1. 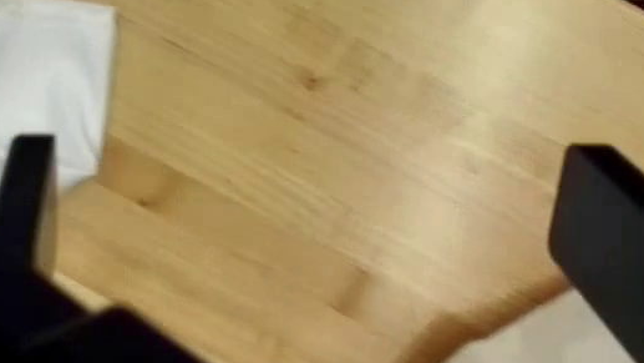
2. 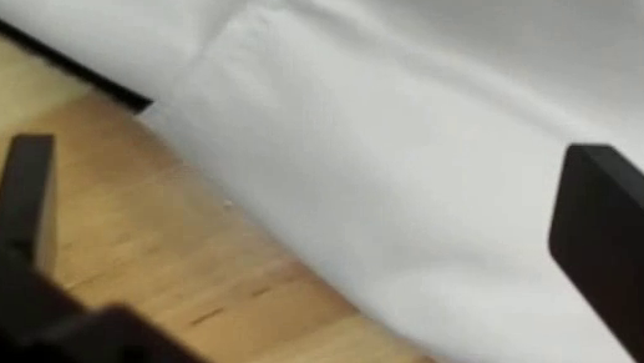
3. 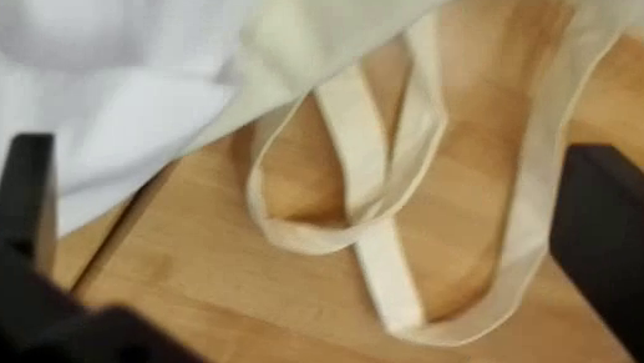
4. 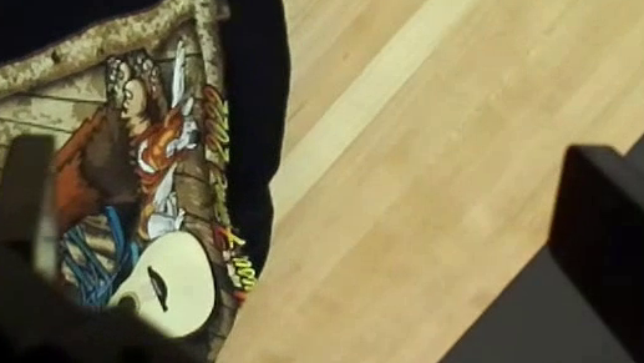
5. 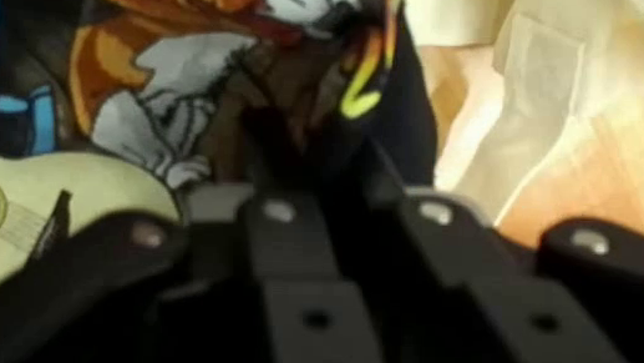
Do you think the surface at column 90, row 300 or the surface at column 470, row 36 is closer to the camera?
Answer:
surface at column 90, row 300
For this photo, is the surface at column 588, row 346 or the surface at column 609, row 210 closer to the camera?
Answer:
surface at column 588, row 346
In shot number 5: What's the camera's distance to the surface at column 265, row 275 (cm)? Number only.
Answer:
10.8
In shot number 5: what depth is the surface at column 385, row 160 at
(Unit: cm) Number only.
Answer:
15.0
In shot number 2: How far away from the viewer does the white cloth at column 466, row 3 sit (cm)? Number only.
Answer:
22.4
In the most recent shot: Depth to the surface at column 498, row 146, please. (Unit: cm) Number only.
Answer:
36.3
